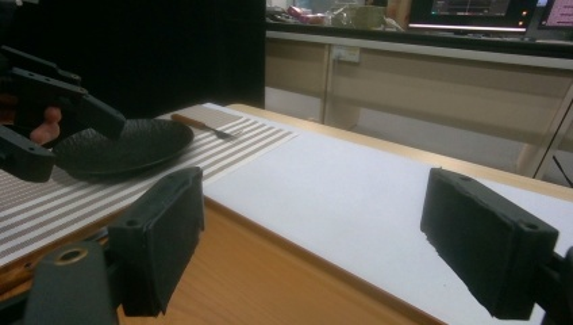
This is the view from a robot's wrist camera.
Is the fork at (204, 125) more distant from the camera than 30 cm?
yes
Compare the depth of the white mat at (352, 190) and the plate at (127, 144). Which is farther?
The plate is farther.
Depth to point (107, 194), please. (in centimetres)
That's 36.9 cm.
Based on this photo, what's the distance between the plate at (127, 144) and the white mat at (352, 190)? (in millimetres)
They're about 376 mm apart.
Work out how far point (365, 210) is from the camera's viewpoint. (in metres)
It's 0.359 m away.
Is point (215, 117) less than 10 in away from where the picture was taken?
no
